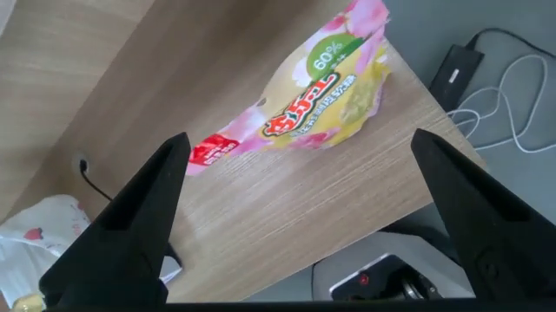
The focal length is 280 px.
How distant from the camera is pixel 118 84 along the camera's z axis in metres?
0.537

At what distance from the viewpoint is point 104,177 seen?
1.866ft

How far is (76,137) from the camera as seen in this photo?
610mm

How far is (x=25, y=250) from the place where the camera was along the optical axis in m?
0.595

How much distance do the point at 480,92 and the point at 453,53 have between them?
6.29 inches

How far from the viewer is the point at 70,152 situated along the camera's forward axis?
62.3cm

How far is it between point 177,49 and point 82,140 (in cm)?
31.4

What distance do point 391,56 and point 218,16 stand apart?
0.854 ft

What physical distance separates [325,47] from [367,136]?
0.735ft

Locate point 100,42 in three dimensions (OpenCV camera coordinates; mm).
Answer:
(-290, -188, 462)

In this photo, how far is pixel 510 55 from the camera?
87.9 cm

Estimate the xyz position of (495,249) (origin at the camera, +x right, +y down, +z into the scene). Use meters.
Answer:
(0.056, 0.024, 0.073)

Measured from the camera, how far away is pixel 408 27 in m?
1.001

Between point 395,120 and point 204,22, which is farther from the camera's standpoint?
point 204,22

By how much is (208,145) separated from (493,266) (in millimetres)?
163

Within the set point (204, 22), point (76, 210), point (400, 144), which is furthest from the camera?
point (76, 210)

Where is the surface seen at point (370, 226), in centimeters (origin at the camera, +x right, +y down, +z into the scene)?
(11.8, 8.9, 36.0)

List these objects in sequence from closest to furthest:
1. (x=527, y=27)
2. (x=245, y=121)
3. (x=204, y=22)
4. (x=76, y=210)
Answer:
1. (x=245, y=121)
2. (x=204, y=22)
3. (x=76, y=210)
4. (x=527, y=27)

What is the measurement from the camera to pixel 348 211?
369mm

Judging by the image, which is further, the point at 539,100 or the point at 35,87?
the point at 539,100

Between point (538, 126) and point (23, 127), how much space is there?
1332 millimetres

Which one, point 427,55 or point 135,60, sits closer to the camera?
point 135,60

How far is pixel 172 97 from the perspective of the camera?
1.569 ft
